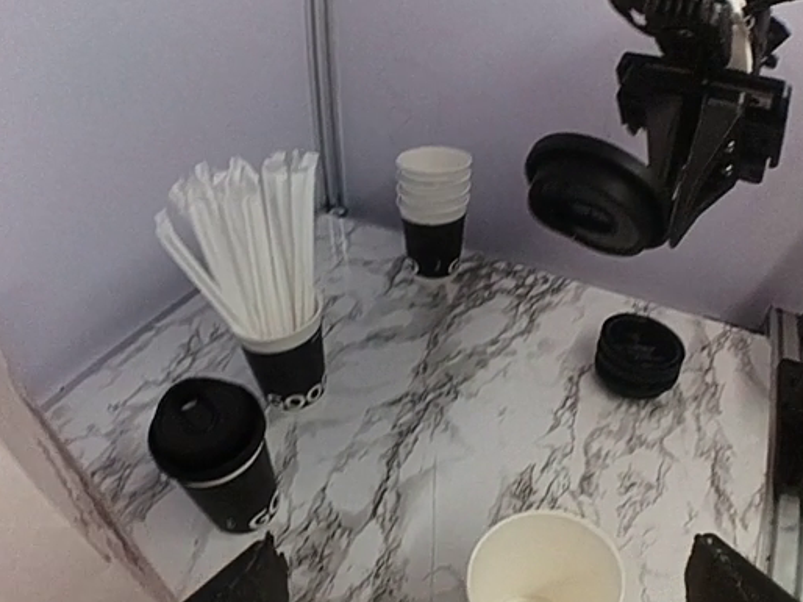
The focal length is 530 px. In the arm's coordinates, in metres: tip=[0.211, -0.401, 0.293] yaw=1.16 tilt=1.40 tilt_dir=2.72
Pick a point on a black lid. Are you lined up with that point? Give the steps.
Black lid: at (208, 427)
Going straight down, the gripper lands: below the image
Error right in the image ≈ -0.179 m
Error up in the image ≈ 0.164 m
Image right, in the arm's axes = (cos(yaw), sin(yaw)) = (cos(1.16), sin(1.16)) = (0.399, 0.917)
Image up, in the arm's axes = (-sin(yaw), cos(yaw)) = (-0.917, 0.399)
Move = error right * image right + error up * image up = -0.179 * (0.399, 0.917) + 0.164 * (-0.917, 0.399) = (-0.222, -0.099) m
New position = tip + move = (0.211, -0.401) + (-0.222, -0.099) = (-0.011, -0.500) m
Distance to move = sqrt((-0.222)^2 + (-0.099)^2) = 0.243 m
Lined up (within 0.02 m)? 0.243 >= 0.02, so no
